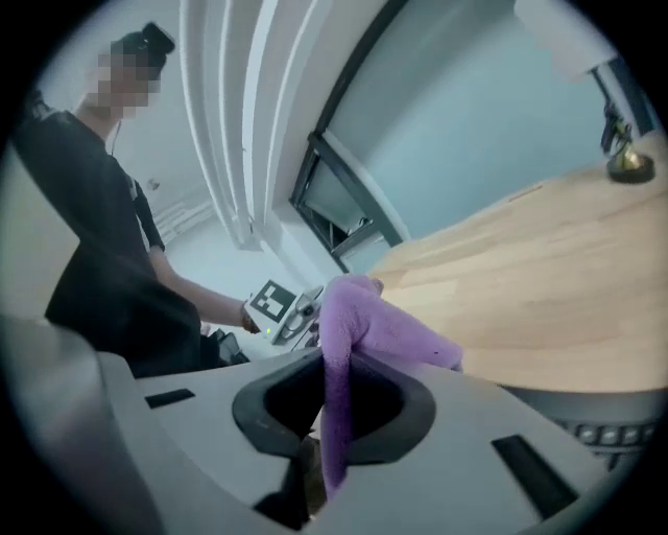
What depth would a depth sensor at the camera report for the cloth at (x=368, y=326), in m? Roughly is fine.
0.1m.
which one is more distant pixel (x=305, y=228) or pixel (x=257, y=374)
(1) pixel (x=305, y=228)
(2) pixel (x=257, y=374)
1
Depth of pixel (x=264, y=190) from the viewer?
(1) 0.9m
(2) 1.6m
(3) 2.6m
(4) 4.3m
2
Pick the farther one: pixel (x=373, y=215) or pixel (x=231, y=269).
(1) pixel (x=231, y=269)
(2) pixel (x=373, y=215)
1
Is pixel (x=285, y=268) less than 1.5m from the camera?
(1) No
(2) Yes
1
From the camera's point of view, is pixel (x=357, y=136) more than 0.59m away?
(1) Yes
(2) No
1
